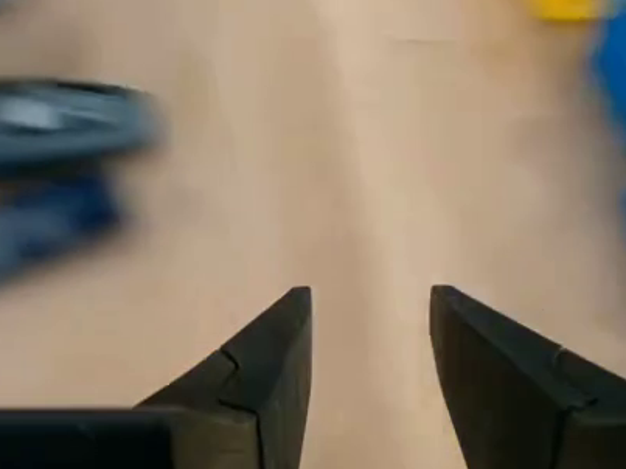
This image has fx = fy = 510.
### Am I right that the point at 589,111 is closer to the camera than the point at 246,294, or not? (yes/no)
no

### Find the distance between the point at 569,227 and the camera. Use mm.
The point at 569,227 sits about 278 mm away.

### What's the depth of the point at 482,443 in this frame? Use mm.
80 mm or so.

